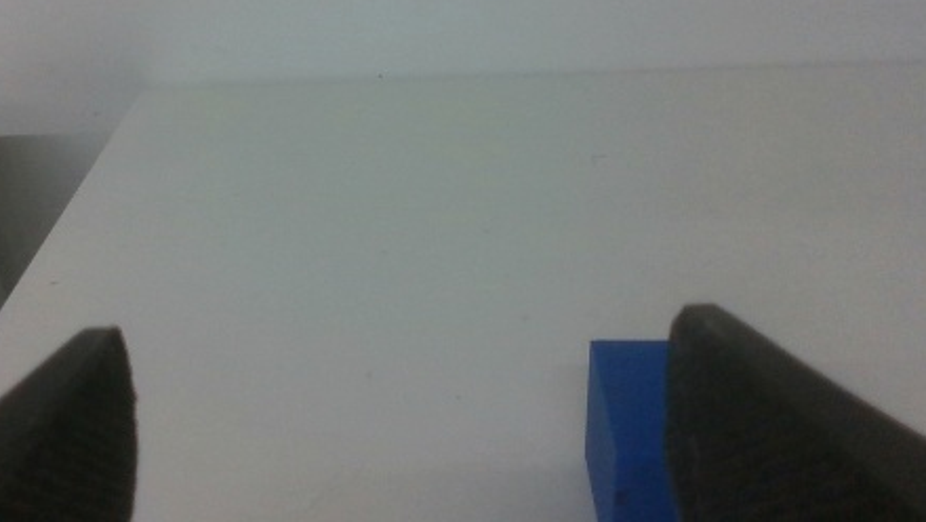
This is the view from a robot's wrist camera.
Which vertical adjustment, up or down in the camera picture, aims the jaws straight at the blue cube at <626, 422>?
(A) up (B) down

(B) down

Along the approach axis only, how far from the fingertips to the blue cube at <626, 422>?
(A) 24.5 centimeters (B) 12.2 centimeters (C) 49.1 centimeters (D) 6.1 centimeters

(B) 12.2 centimeters

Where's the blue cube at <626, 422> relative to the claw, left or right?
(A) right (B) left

(A) right

